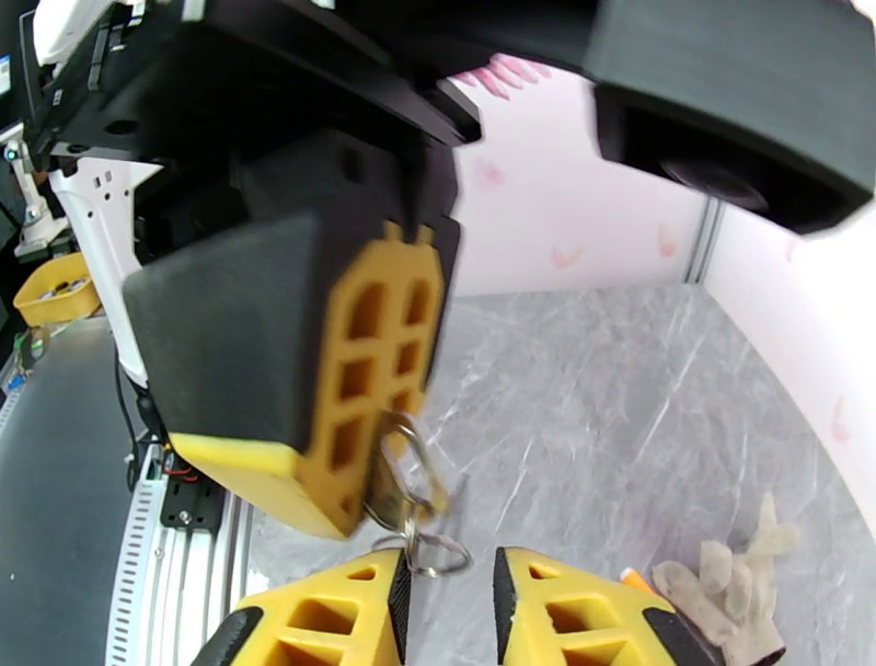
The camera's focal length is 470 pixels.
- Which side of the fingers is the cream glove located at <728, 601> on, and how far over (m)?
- Right 0.245 metres
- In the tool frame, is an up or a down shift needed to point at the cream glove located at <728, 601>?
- Down
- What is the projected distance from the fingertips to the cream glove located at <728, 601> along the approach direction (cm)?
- About 9.5 centimetres
